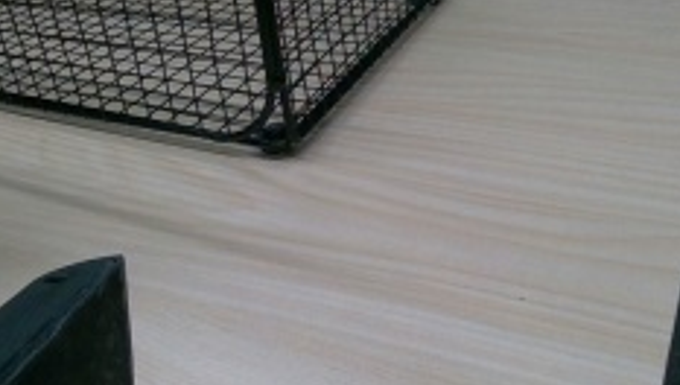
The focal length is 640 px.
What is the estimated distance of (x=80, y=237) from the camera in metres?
0.232

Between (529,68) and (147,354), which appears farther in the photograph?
(529,68)

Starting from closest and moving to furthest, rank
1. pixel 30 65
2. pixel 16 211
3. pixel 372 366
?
pixel 372 366 < pixel 16 211 < pixel 30 65

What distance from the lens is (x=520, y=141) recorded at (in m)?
0.268

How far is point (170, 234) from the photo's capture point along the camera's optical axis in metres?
0.230

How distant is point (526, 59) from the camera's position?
0.330 meters

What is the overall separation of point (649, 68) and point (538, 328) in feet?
0.621

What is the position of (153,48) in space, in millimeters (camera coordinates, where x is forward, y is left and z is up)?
(368, 107, 82)

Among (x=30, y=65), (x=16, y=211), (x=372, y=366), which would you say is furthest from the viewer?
(x=30, y=65)

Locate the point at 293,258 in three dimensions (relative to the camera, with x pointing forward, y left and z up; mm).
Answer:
(217, 16, -23)

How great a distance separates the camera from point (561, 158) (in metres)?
0.256

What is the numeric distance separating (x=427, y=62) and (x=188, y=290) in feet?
0.616

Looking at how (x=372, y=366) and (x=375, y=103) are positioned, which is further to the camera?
(x=375, y=103)

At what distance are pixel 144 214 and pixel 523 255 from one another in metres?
0.140

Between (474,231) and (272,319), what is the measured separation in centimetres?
7.8

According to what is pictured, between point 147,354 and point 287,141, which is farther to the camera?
point 287,141

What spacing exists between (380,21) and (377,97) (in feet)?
0.272

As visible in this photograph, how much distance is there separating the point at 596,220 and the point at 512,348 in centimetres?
7.0

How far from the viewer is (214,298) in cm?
20.2

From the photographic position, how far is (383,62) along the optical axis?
338mm

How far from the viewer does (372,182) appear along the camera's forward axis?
25.1 centimetres

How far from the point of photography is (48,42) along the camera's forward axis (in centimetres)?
38.9

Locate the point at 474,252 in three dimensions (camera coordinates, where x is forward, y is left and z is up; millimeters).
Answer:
(214, -45, -20)
